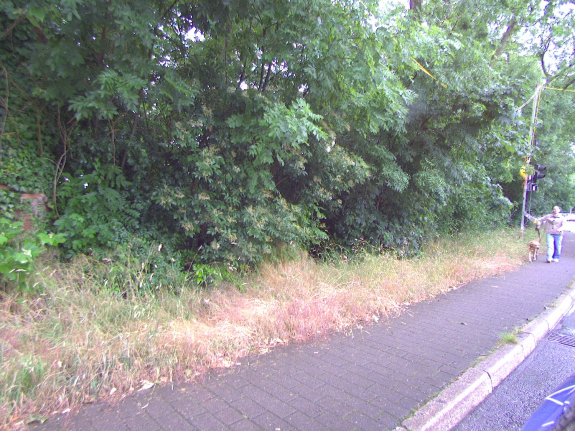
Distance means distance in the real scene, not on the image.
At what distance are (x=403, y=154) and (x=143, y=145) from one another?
211 inches

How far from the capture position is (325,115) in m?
3.41

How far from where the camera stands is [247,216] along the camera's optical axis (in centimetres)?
463

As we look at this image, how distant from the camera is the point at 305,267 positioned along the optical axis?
7.01m

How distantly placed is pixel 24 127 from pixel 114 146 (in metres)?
0.90

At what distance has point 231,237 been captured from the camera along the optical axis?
17.0 feet

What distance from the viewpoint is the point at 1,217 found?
356 centimetres

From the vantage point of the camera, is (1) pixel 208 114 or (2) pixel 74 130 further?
(1) pixel 208 114

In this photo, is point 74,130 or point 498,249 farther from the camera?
point 498,249

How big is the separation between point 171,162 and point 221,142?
2.87ft

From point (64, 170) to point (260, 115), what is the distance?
2.38 m

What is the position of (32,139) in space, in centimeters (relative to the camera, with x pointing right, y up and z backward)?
(-272, 79, -382)

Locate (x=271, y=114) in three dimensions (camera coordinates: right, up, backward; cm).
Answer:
(-17, 99, -388)

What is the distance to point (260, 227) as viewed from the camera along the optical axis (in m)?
5.22

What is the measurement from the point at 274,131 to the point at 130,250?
2.15 meters

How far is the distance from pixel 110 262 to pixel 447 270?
506 centimetres

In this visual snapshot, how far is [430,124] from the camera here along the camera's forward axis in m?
9.02

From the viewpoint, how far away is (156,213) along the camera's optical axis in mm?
4791

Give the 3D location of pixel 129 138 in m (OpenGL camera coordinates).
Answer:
(-1.84, 0.86, -4.25)

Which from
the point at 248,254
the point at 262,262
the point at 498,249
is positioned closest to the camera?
the point at 248,254

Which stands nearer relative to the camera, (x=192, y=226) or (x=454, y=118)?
(x=192, y=226)

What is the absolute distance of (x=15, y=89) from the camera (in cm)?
365

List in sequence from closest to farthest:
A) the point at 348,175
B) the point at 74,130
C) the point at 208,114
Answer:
1. the point at 74,130
2. the point at 208,114
3. the point at 348,175
